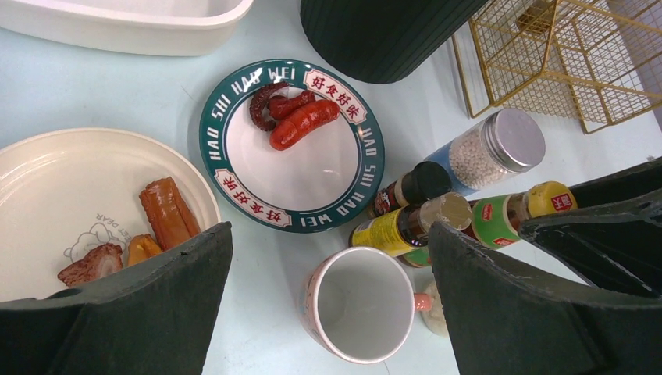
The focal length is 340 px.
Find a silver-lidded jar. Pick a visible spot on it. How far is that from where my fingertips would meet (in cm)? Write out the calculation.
Where the fingertips would meet: at (329, 231), depth ~ 14.9 cm
Silver-lidded jar: at (497, 150), depth ~ 28.0 cm
Forward = object depth - fingertip depth = 28.0 - 14.9 = 13.1 cm
Right of the fingertips ~ 13.9 cm
Down from the fingertips ~ -5.0 cm
Straight-line distance = sqrt(forward**2 + right**2 + down**2) = sqrt(13.1**2 + 13.9**2 + (-5.0)**2) = 19.7 cm
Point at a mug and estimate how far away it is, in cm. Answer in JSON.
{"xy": [359, 302], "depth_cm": 30.9}
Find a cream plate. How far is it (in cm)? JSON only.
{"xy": [76, 172], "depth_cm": 28.9}
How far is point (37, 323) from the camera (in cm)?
5.1
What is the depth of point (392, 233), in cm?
28.1
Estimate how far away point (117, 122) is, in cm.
32.1
